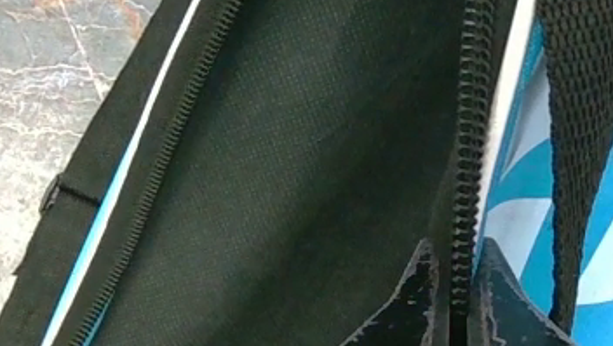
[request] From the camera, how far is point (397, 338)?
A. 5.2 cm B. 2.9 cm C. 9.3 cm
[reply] C. 9.3 cm
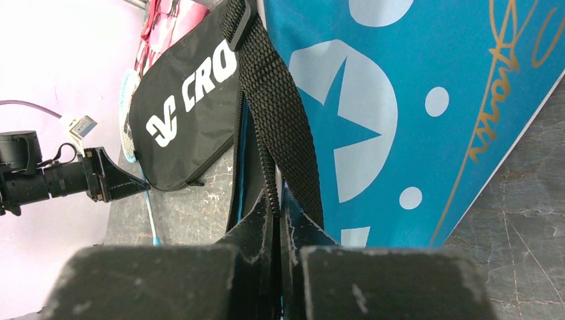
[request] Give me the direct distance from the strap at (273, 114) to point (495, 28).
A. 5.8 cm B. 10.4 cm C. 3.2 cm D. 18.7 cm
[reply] D. 18.7 cm
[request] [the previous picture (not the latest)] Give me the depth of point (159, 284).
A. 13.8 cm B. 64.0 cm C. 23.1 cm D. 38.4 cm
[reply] C. 23.1 cm
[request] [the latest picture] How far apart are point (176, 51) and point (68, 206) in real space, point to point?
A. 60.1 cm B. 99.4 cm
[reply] A. 60.1 cm
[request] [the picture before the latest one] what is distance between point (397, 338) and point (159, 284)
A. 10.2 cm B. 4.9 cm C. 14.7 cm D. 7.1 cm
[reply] C. 14.7 cm
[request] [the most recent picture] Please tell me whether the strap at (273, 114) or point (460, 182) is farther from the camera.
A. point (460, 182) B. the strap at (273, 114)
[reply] A. point (460, 182)
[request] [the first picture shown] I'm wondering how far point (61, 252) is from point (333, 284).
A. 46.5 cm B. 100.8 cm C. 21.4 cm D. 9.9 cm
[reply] D. 9.9 cm
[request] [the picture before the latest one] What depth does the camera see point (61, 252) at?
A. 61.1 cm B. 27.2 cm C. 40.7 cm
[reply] B. 27.2 cm
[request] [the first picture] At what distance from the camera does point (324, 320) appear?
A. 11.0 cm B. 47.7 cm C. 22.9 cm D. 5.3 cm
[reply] C. 22.9 cm
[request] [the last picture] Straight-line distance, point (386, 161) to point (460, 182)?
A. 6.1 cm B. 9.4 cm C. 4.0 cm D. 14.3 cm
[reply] A. 6.1 cm
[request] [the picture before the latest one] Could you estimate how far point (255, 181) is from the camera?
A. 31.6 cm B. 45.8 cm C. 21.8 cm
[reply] C. 21.8 cm
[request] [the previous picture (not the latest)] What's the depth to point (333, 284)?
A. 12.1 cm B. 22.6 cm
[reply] B. 22.6 cm
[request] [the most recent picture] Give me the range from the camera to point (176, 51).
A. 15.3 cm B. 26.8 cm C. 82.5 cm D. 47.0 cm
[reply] D. 47.0 cm
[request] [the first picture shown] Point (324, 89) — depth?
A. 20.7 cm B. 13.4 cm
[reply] A. 20.7 cm
